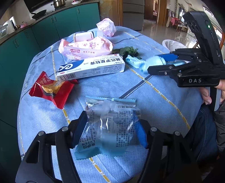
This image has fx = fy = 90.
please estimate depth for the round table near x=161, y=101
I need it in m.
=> Maybe 0.134 metres.
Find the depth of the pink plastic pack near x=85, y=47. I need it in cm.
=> 17.0 centimetres, roughly.
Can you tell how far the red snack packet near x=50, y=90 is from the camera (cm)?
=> That's 12.2 centimetres.
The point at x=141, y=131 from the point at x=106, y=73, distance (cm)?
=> Approximately 12.8 centimetres.
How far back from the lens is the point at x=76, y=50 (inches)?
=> Somewhere near 6.6 inches.
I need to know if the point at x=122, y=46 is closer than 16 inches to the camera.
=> yes
